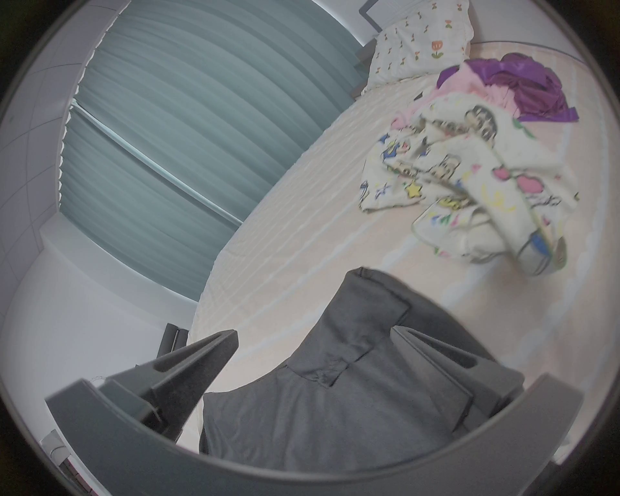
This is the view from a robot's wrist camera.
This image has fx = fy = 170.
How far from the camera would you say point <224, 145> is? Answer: Roughly 107.7 cm
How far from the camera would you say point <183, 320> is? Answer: Roughly 184.4 cm
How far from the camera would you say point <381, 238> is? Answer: Roughly 21.7 cm
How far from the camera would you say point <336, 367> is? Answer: Roughly 15.8 cm
